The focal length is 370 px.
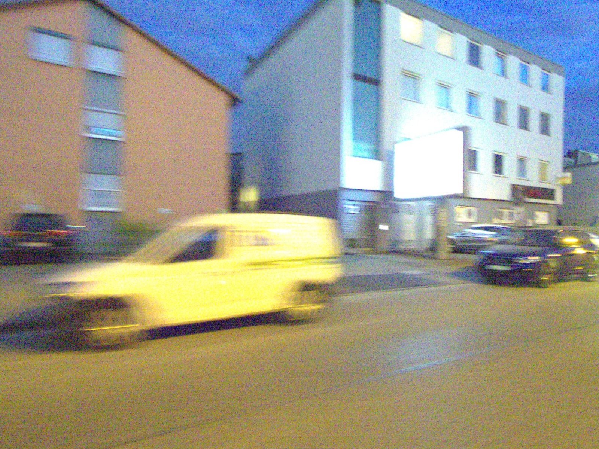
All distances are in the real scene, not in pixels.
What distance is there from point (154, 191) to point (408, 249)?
13.4 metres

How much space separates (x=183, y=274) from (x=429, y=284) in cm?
747

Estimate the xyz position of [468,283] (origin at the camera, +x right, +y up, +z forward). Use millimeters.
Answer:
(4984, -1661, 10747)

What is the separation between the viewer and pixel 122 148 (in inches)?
662

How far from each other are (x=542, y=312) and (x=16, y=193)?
1802 centimetres

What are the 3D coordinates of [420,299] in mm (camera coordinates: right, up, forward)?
(2674, -1594, 8089)

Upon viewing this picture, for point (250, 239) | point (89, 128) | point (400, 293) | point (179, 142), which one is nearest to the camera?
point (250, 239)

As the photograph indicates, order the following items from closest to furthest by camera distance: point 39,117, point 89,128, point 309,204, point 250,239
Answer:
point 250,239, point 39,117, point 89,128, point 309,204

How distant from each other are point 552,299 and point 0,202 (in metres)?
18.7

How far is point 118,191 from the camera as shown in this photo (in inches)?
664

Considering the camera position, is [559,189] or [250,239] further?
[559,189]

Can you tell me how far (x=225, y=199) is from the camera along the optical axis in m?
19.1

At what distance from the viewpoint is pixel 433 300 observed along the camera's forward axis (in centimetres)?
789

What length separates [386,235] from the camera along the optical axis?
19305 mm

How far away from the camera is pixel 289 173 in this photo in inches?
897

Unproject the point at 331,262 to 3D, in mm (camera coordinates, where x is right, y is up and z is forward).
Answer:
(562, -643, 6421)

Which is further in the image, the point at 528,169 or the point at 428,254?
the point at 528,169

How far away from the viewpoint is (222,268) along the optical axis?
543 cm

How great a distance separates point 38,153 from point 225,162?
7.82 m

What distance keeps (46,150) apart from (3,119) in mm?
1732

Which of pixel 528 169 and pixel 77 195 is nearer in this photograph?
pixel 77 195

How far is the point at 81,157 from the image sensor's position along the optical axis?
52.5 feet

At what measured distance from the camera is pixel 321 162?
19.6 meters
